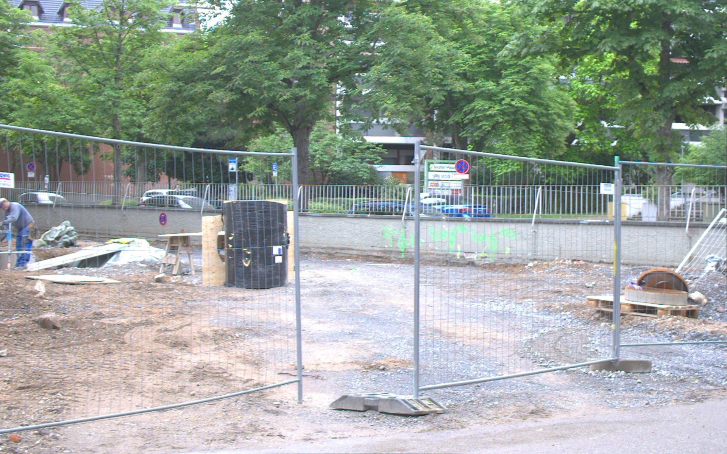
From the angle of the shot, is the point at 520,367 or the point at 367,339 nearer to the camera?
the point at 520,367

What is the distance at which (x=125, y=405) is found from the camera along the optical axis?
32.0 feet

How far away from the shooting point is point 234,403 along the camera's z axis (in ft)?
30.5

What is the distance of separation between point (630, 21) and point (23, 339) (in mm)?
19748

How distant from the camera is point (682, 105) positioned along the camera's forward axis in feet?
100

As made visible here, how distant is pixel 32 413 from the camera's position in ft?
31.0

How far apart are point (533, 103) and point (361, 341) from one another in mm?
40116

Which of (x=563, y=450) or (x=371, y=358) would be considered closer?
(x=563, y=450)

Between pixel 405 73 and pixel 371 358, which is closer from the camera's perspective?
pixel 371 358

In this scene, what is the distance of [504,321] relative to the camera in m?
17.1

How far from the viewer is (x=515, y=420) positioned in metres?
9.52

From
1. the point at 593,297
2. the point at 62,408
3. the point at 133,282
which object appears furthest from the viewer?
the point at 133,282

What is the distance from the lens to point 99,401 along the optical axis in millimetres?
9852

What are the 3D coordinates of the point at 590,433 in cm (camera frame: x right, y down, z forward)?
(159, 146, 898)

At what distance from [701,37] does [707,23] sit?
2598 mm

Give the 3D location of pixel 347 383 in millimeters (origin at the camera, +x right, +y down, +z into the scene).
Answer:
(-121, 1451, 11740)

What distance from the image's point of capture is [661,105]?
3081cm

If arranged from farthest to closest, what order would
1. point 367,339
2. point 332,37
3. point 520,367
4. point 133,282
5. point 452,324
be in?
1. point 332,37
2. point 133,282
3. point 452,324
4. point 367,339
5. point 520,367

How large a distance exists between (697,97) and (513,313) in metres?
14.2

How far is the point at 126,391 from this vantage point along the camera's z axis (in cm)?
1023

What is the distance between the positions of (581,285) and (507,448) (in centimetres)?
1456

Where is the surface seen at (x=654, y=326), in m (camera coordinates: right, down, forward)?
(3.58, 1.26, 15.81)

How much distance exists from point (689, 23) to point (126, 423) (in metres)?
22.7
